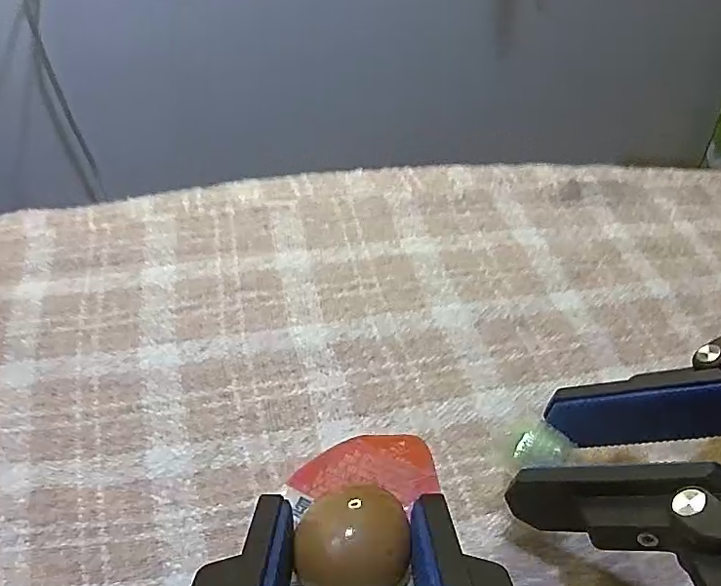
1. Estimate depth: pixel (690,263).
around 250 millimetres
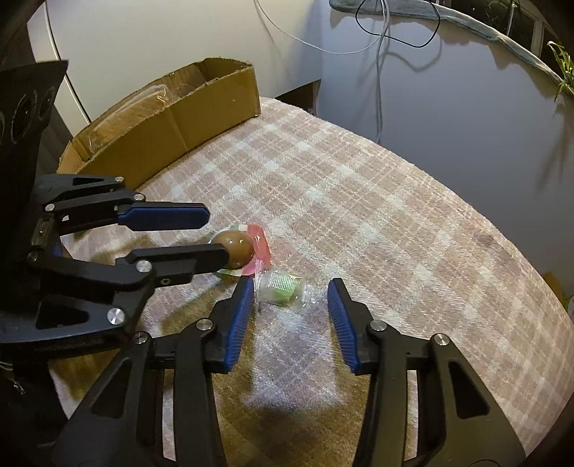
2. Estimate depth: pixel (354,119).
around 626 millimetres
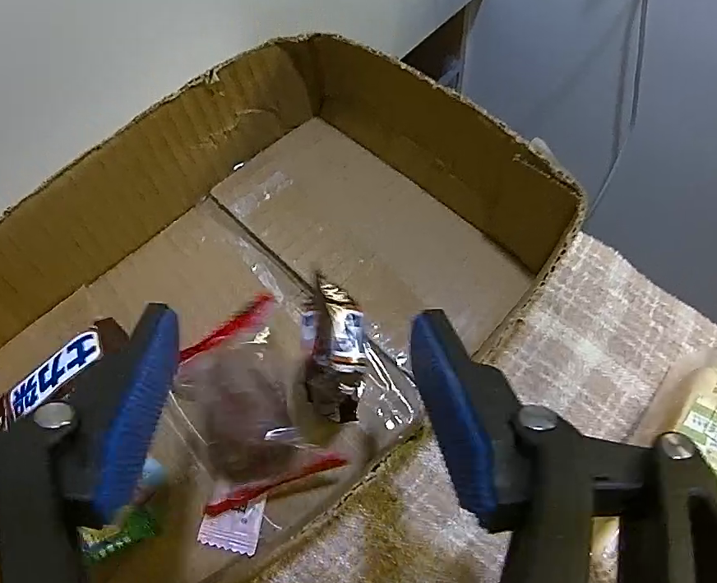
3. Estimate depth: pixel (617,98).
around 559 millimetres
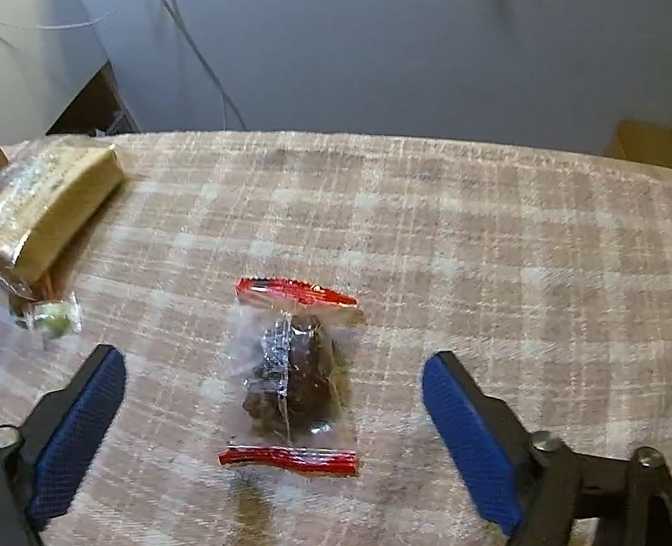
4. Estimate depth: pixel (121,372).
around 101 millimetres
